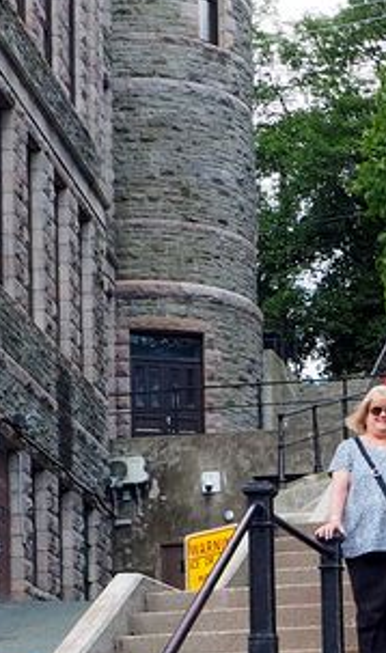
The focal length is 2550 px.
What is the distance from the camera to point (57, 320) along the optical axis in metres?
32.7

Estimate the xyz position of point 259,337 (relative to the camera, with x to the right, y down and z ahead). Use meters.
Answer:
(1.14, 0.18, 43.49)

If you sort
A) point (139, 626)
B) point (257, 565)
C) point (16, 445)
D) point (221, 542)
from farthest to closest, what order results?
point (16, 445) > point (221, 542) > point (139, 626) > point (257, 565)

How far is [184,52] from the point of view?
4272cm

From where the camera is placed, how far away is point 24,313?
98.3ft

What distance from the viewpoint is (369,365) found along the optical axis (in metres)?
54.8

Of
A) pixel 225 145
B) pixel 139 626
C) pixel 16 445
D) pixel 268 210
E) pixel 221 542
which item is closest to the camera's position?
pixel 139 626

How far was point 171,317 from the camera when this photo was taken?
135ft

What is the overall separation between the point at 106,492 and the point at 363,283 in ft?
68.1

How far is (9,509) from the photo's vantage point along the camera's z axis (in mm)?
29086

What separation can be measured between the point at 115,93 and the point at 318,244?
51.7 feet

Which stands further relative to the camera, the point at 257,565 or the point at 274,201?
the point at 274,201

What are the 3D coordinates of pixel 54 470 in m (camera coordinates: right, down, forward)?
(-1.70, 1.78, 31.53)

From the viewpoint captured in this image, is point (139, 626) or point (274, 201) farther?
point (274, 201)

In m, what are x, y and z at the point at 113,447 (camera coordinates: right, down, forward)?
(-1.18, 1.79, 37.86)

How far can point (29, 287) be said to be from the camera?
1213 inches

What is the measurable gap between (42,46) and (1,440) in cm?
624

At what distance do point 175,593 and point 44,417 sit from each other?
16.9 metres

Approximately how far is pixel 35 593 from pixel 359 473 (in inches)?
734

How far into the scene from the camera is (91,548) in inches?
1344

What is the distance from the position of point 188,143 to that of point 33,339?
12390mm

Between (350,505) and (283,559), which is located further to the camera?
(283,559)

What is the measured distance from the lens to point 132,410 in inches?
1596
